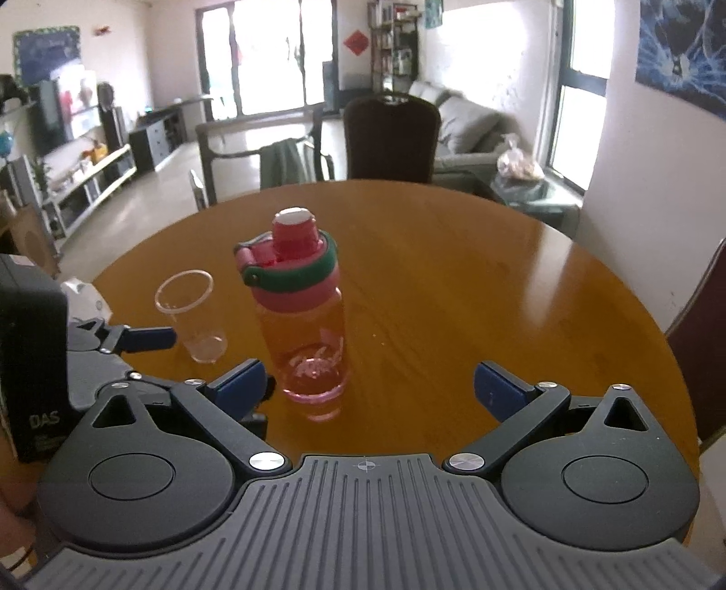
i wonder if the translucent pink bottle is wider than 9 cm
no

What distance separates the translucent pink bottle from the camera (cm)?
21.8 cm

